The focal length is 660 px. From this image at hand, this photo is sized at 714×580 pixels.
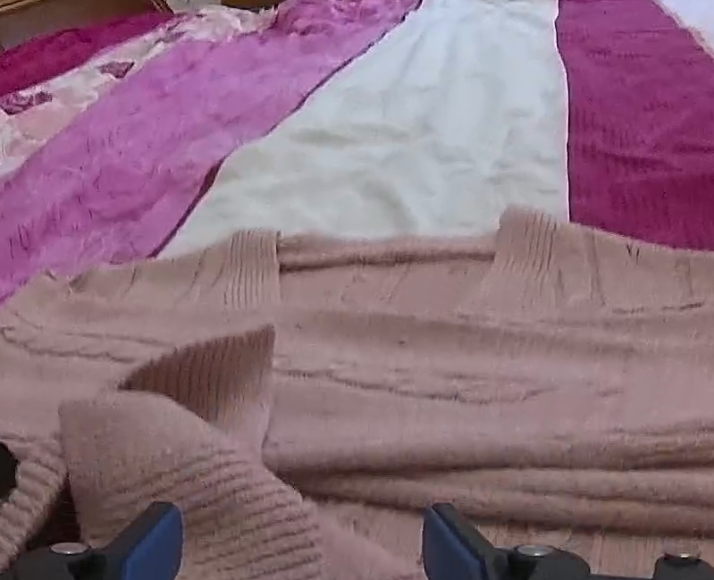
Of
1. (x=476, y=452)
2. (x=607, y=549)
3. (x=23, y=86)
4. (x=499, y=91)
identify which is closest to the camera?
(x=607, y=549)

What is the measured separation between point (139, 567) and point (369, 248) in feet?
1.003

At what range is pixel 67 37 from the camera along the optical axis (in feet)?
4.326

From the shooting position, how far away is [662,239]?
35.7 centimetres

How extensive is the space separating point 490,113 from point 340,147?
0.451 ft

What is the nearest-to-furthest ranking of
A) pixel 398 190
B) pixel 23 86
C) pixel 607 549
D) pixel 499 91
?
pixel 607 549
pixel 398 190
pixel 499 91
pixel 23 86

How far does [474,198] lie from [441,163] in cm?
7.1

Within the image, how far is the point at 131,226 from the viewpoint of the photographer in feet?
1.704

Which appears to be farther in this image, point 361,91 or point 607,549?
point 361,91

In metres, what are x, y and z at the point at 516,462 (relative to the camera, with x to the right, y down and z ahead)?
(0.051, 0.053, 0.202)

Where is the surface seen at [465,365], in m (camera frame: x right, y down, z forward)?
(0.044, 0.030, 0.266)

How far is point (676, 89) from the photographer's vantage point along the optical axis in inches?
21.79

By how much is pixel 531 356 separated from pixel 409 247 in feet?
0.432

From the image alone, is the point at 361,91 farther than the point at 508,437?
Yes

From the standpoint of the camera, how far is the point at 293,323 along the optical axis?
0.314 metres

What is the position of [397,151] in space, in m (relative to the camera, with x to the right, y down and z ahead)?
(0.033, -0.111, 0.527)

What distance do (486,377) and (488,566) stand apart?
0.538 feet

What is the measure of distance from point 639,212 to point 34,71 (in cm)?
113.4

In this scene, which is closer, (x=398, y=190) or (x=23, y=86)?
(x=398, y=190)

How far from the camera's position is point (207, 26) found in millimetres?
1321

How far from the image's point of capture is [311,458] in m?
0.217

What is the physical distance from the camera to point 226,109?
2.529 feet

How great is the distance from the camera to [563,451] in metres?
0.199
